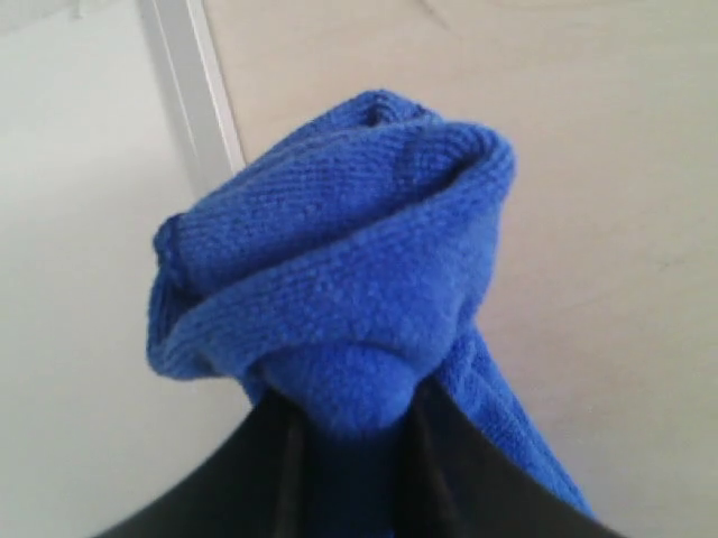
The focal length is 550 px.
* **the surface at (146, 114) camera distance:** 6.6 inches
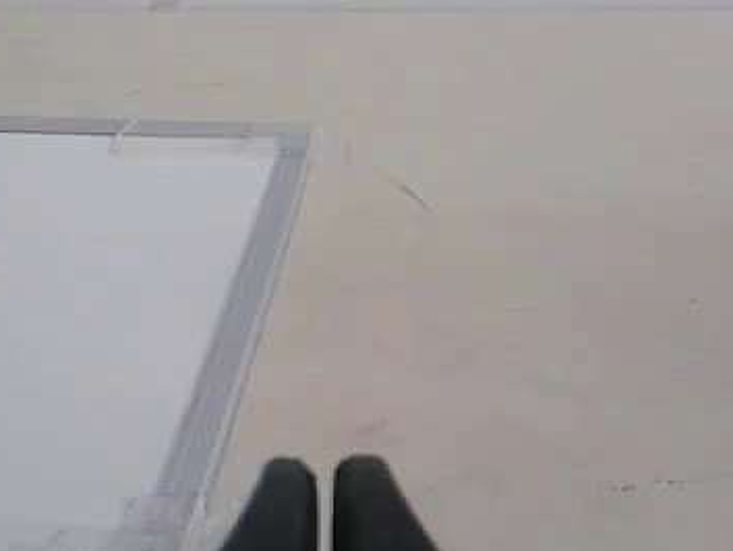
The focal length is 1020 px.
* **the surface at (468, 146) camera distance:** 20.8 inches
